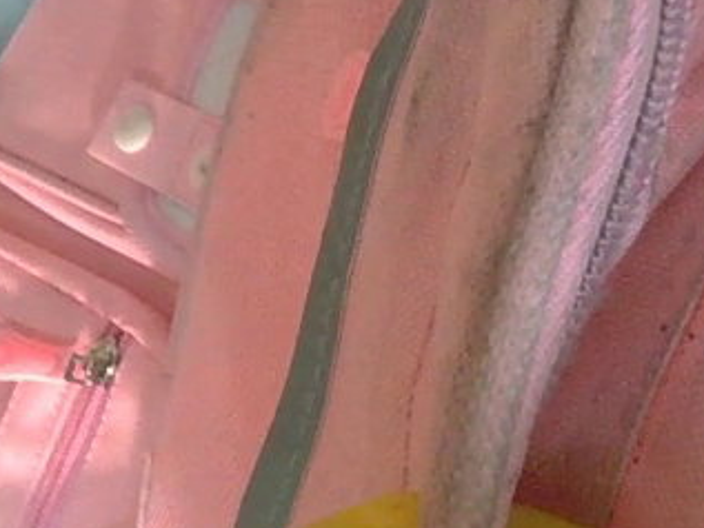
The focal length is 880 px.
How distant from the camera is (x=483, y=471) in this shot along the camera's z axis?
0.243 feet

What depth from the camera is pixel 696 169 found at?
94 mm

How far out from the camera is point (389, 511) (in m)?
0.088

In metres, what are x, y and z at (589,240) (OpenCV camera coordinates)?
(0.021, -0.002, 0.076)

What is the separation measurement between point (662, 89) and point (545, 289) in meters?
0.022

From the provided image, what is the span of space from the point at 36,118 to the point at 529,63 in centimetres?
25.4

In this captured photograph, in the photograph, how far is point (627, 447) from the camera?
9.3 cm

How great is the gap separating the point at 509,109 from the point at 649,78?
0.013 m

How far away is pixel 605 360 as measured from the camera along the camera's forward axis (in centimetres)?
9.3

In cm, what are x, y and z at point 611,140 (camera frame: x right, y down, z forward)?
(2.3, -1.1, 7.5)

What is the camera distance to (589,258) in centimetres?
7.7

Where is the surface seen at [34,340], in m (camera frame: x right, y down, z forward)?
(-0.100, 0.024, 0.288)

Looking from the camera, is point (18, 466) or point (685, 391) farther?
point (18, 466)

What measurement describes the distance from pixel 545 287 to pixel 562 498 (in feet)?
0.101

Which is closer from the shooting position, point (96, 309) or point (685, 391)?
point (685, 391)

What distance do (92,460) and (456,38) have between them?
213 millimetres

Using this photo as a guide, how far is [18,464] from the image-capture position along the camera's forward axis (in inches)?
11.14

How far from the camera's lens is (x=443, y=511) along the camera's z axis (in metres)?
0.074

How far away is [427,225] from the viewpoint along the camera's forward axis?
106 mm
